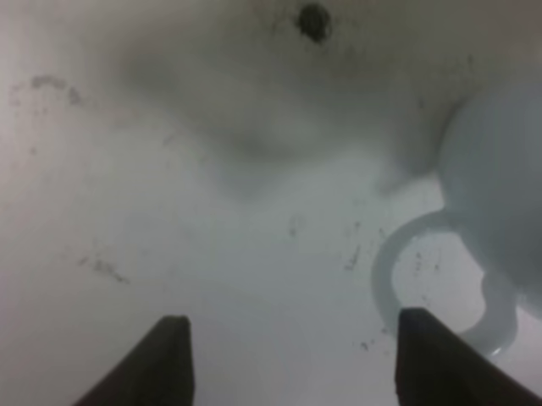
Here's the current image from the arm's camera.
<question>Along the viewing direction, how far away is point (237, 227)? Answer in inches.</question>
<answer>Approximately 6.9 in.</answer>
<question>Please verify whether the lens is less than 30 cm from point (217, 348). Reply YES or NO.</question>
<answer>YES.</answer>
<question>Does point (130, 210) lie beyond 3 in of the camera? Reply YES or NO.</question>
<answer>YES.</answer>
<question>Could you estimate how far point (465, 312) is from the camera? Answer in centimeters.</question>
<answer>Approximately 22.1 cm.</answer>
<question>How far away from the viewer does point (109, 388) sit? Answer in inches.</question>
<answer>Approximately 3.5 in.</answer>
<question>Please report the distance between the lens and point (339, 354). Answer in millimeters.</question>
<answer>Approximately 216 mm.</answer>
